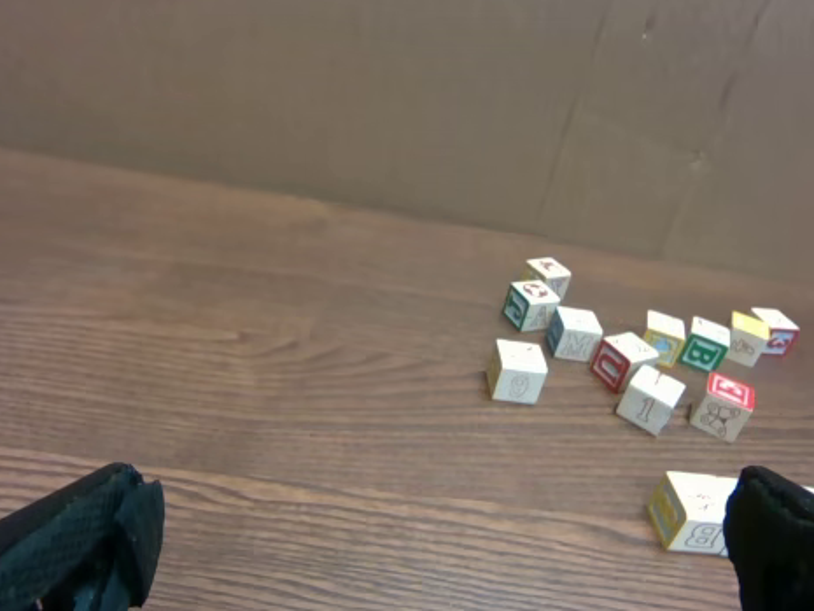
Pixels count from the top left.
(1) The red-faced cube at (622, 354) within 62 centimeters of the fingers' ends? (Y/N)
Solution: Y
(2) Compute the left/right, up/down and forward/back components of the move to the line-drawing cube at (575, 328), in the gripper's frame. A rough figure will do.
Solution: 11 centimeters to the right, 13 centimeters down, 29 centimeters forward
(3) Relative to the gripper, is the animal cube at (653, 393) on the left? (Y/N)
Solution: N
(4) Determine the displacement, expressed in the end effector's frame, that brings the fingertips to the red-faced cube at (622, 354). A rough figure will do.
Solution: 14 centimeters to the right, 14 centimeters down, 27 centimeters forward
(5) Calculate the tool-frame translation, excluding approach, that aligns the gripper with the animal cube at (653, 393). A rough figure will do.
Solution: 15 centimeters to the right, 14 centimeters down
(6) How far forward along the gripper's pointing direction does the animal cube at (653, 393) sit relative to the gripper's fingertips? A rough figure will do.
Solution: 23 centimeters
